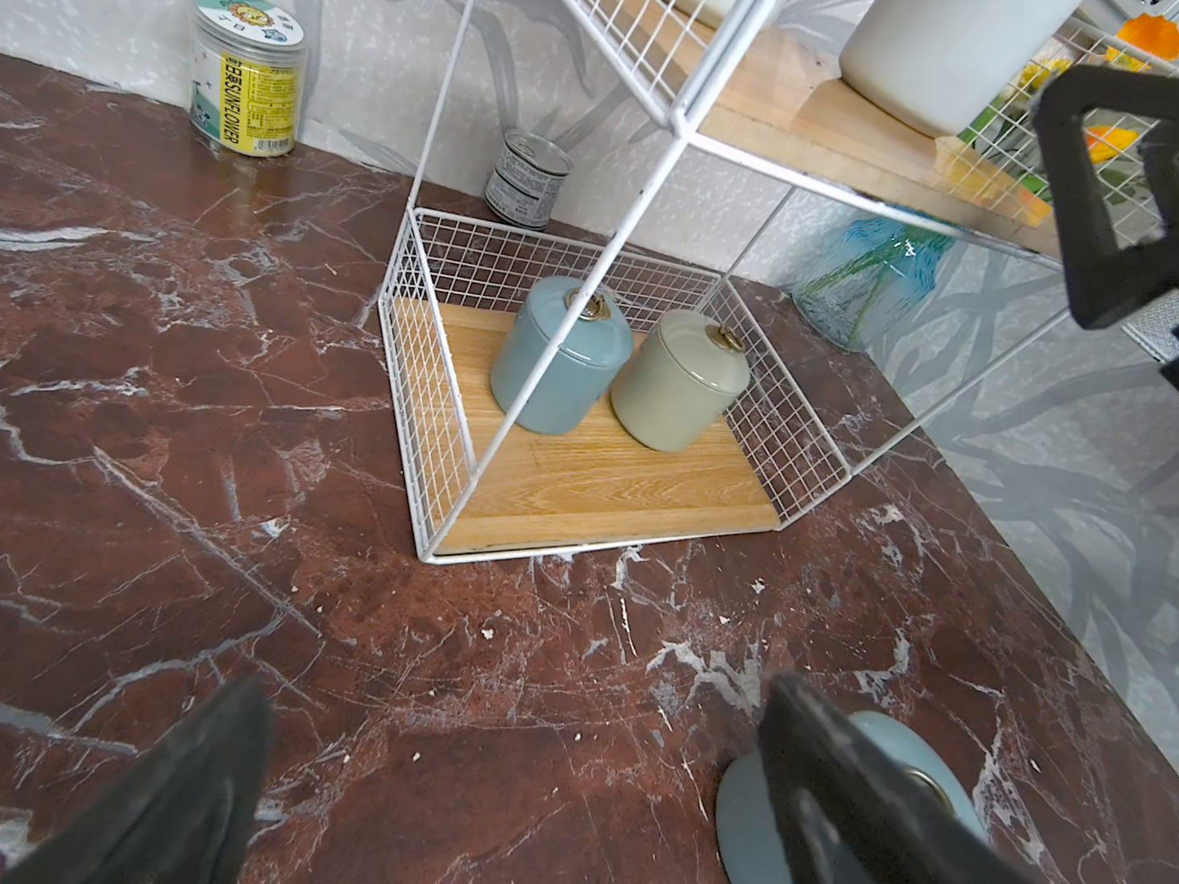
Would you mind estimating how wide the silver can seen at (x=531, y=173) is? 6.7 cm.
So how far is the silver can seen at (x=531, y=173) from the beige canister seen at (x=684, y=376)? 26.4 cm.
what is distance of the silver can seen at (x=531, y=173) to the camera 53.1 cm.
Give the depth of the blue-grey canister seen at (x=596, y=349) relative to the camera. 33.7 cm.
